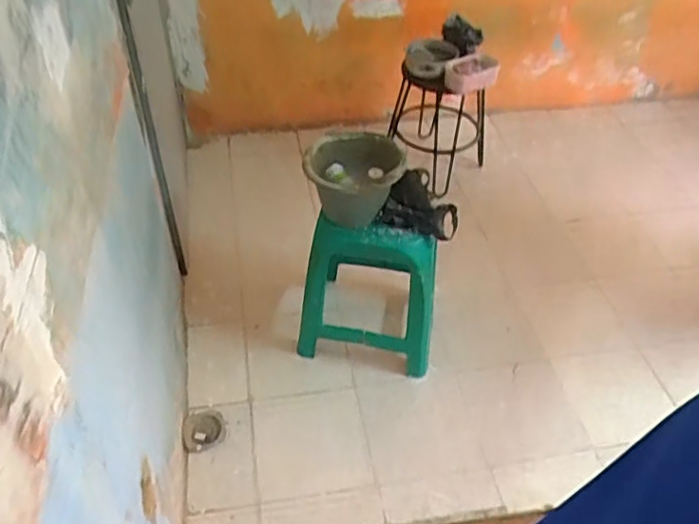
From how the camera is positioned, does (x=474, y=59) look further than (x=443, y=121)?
No

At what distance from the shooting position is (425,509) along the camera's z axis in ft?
4.974

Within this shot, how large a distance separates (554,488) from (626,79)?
176.3 centimetres

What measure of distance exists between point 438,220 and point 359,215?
0.693ft

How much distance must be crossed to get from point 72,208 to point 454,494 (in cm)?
114.9

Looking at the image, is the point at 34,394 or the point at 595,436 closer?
the point at 34,394

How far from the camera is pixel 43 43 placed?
0.845 m

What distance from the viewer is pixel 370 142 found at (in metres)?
1.576

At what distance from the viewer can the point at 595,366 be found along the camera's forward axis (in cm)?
182.2

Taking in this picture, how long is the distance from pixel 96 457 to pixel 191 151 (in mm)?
2203

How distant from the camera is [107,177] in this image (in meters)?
1.140

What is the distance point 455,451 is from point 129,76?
1270 millimetres

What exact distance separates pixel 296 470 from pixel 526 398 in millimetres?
686

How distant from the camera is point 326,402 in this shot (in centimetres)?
172.1

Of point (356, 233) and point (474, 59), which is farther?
point (474, 59)

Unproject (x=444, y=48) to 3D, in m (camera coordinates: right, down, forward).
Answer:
(0.334, -0.746, 2.123)

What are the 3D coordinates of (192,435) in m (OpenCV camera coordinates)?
(-0.421, 0.465, 1.626)

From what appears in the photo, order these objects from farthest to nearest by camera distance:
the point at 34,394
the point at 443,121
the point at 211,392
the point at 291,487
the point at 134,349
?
the point at 443,121
the point at 211,392
the point at 291,487
the point at 134,349
the point at 34,394

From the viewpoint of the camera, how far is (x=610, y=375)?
5.887ft

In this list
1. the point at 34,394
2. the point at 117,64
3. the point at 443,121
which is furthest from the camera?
the point at 443,121

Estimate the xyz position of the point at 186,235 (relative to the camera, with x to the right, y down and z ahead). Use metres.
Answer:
(-0.530, -0.085, 1.972)

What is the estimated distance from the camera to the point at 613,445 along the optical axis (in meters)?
1.635

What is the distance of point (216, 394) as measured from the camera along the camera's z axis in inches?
68.18
